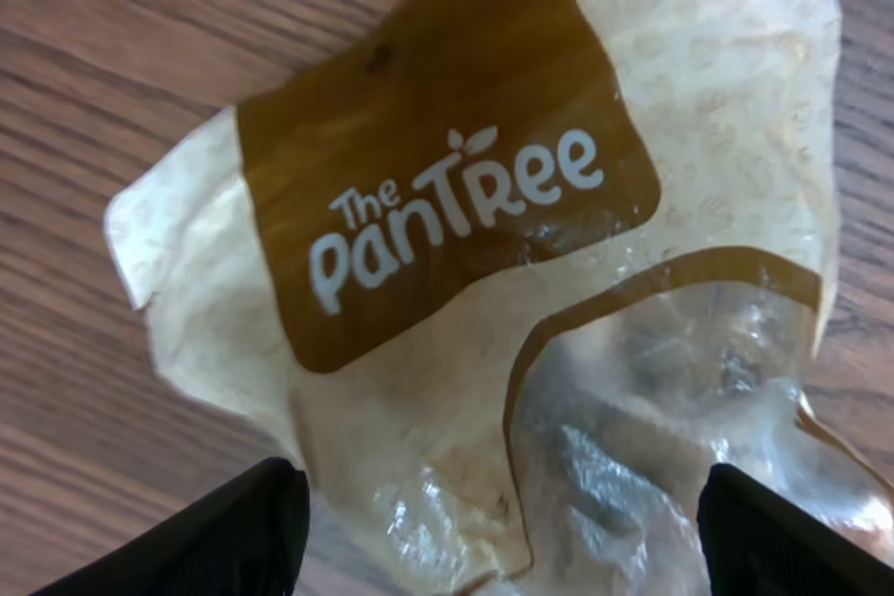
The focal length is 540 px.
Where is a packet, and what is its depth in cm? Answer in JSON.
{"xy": [475, 250], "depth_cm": 8.5}
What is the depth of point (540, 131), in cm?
8.5
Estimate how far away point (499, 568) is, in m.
0.094
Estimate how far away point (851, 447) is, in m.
0.131
